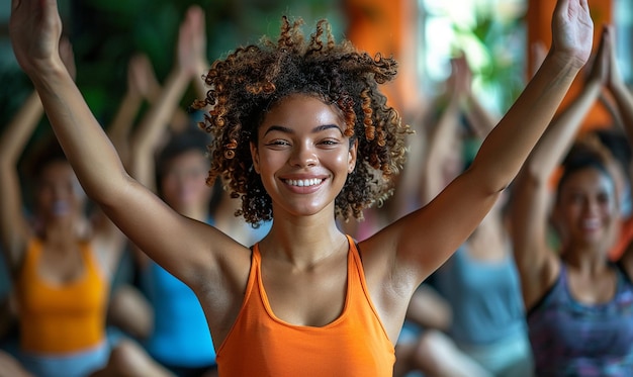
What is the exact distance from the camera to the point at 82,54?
6.50 m

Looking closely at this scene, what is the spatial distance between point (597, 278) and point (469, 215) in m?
1.12

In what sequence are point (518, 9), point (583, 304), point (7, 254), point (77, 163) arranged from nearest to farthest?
point (77, 163)
point (583, 304)
point (7, 254)
point (518, 9)

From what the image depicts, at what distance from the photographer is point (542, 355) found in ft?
8.57

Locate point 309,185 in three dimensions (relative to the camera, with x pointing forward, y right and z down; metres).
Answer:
(1.67, -0.01, -0.01)

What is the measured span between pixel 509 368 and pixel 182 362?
1263 millimetres

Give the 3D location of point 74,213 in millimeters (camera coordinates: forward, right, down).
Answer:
(3387, -894, 93)

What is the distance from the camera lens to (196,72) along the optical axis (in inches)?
124

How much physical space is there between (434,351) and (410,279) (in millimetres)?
1680

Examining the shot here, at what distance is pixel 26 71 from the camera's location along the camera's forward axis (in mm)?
1553

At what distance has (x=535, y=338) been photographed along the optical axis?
2.62m

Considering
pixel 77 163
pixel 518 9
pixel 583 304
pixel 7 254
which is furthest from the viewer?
pixel 518 9

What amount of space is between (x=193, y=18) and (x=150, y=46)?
3.61 meters

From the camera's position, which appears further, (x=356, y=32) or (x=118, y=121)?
(x=356, y=32)

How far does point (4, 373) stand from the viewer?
127 inches

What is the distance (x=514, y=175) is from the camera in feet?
5.38

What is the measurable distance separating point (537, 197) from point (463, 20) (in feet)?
16.5

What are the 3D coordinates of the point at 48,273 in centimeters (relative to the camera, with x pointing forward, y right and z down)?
(330, -97, 31)

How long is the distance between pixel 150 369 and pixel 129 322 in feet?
2.15

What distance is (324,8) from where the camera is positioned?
7.84m

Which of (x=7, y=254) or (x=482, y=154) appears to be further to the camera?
(x=7, y=254)

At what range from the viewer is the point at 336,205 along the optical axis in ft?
6.24

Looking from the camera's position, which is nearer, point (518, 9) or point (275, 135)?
point (275, 135)
